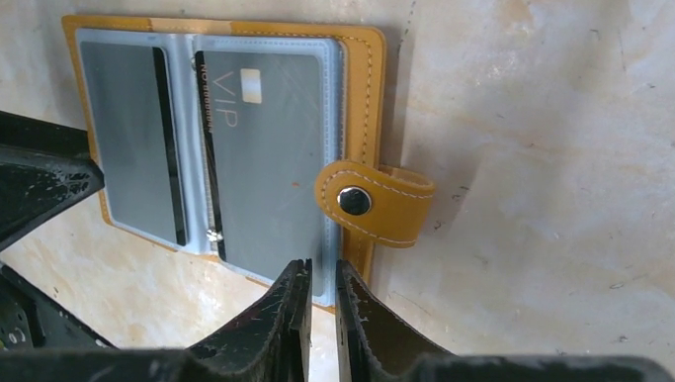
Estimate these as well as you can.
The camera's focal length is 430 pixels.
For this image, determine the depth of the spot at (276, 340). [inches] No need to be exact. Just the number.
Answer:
3
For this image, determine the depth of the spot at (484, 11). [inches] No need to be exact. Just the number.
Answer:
4
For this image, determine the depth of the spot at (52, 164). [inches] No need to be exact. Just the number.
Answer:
7
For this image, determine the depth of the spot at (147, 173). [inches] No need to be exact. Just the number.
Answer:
7
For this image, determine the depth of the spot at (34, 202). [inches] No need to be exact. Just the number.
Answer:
7
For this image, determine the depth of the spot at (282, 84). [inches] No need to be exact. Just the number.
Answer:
5
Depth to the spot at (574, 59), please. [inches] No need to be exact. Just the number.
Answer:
4
